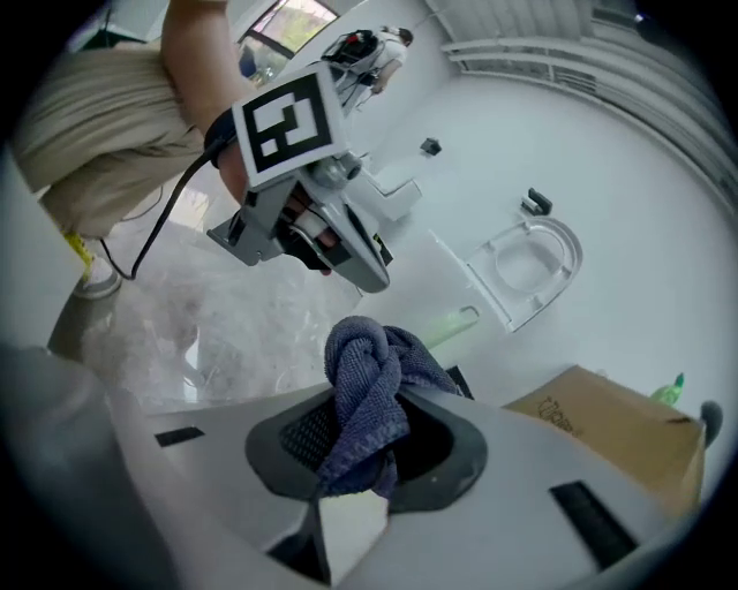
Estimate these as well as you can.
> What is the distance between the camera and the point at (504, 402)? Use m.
In this image, the depth of the point at (504, 402) is roughly 0.689 metres.
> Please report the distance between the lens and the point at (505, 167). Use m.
From the lens, the point at (505, 167) is about 0.869 metres away.
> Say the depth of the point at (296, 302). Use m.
The z-distance from the camera to the point at (296, 302) is 0.527 metres.
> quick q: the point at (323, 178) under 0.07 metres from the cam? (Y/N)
N
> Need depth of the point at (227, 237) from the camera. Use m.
Looking through the camera, the point at (227, 237) is about 0.130 metres away.
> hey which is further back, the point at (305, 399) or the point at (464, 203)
Checking the point at (305, 399) against the point at (464, 203), the farther from the camera turns out to be the point at (464, 203).
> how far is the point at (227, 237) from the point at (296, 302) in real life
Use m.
The distance from the point at (296, 302) to the point at (227, 237) is 0.417 metres.
